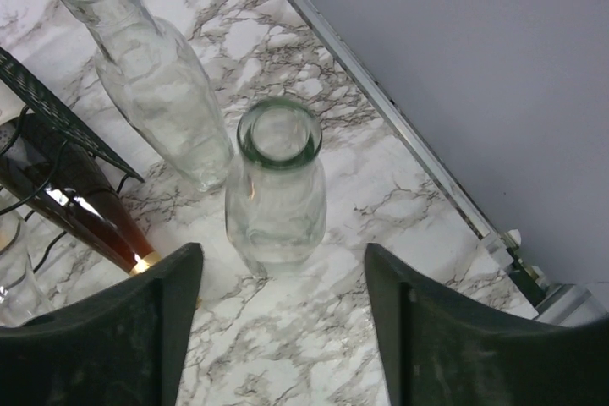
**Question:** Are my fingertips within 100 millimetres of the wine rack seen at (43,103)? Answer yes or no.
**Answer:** no

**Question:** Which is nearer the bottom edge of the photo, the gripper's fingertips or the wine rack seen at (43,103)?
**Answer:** the gripper's fingertips

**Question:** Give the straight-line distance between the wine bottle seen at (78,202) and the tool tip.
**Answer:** 244 millimetres

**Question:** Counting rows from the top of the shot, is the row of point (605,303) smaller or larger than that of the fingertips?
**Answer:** larger

